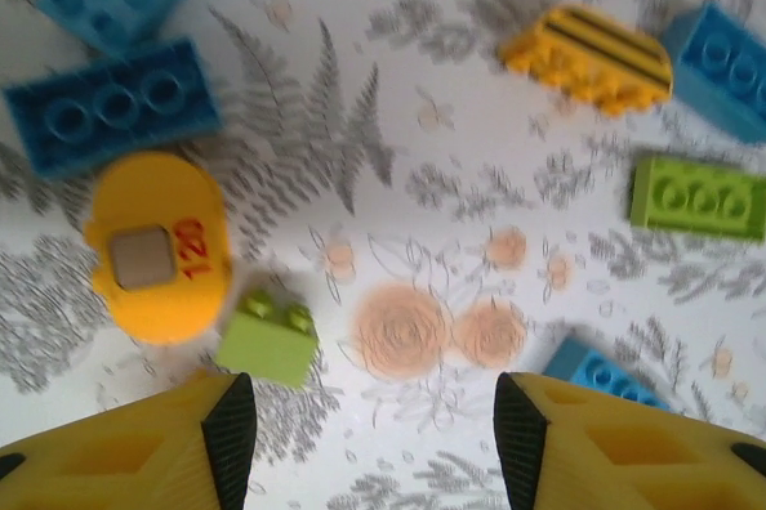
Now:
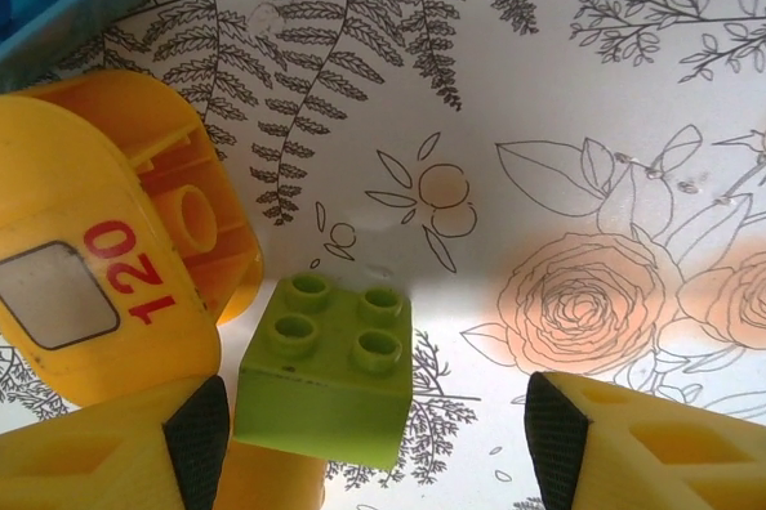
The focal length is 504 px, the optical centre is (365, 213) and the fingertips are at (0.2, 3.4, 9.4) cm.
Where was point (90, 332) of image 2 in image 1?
[154, 281]
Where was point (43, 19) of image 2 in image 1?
[180, 130]
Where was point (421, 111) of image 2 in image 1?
[335, 213]
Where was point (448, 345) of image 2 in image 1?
[329, 350]
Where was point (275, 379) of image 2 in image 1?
[251, 322]
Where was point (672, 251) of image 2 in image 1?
[448, 304]
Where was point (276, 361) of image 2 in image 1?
[251, 313]
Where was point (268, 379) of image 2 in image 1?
[247, 319]
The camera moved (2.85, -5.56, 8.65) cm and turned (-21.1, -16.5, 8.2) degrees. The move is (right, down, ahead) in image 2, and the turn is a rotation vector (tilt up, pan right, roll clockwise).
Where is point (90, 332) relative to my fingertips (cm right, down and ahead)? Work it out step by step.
Match in image 1: (154, 281)
Lens distortion: small
Without the rotation = (154, 281) rotated by (21.1, 16.5, -8.2) degrees = (308, 112)
Shift in y = 112 - 332 = -220 px
Pixels from centre = 112 - 213 = -101 px
Depth = (focal length * move down - pixels from centre * move ahead) / shift = (504 * (-5.56) - (-101) * 8.65) / (-220) = (-2802.24 - (-873.65)) / (-220) = -1928.59 / (-220) = 8.8 cm
Right of the camera = (x - centre x) * depth / focal length = (90 - 365) * 8.8 / 504 = -4.8 cm
Down from the camera = (y - centre y) * depth / focal length = (332 - 213) * 8.8 / 504 = 2.1 cm
Offset = (right, down, depth) - fingertips = (-4.8, 2.1, 8.8) - (0.2, 3.4, 9.4) = (-5.0, -1.3, -0.6) cm
Would the fingertips close on that exact spot? maybe
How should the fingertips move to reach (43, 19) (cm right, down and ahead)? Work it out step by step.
Match in image 1: (180, 130)
Lens distortion: small
Without the rotation = (180, 130) rotated by (21.1, 16.5, -8.2) degrees = (297, -50)
Shift in x = 297 - 43 = 254 px
Pixels from centre = 297 - 365 = -68 px
Depth = (focal length * move right - pixels from centre * move ahead) / shift = (504 * 2.85 - (-68) * 8.65) / 254 = (1436.4 - (-588.2)) / 254 = 2024.6 / 254 = 8.0 cm
Right of the camera = (x - centre x) * depth / focal length = (43 - 365) * 8.0 / 504 = -5.1 cm
Down from the camera = (y - centre y) * depth / focal length = (19 - 213) * 8.0 / 504 = -3.1 cm
Offset = (right, down, depth) - fingertips = (-5.1, -3.1, 8.0) - (0.2, 3.4, 9.4) = (-5.3, -6.5, -1.4) cm
Would the fingertips close on that exact spot? no
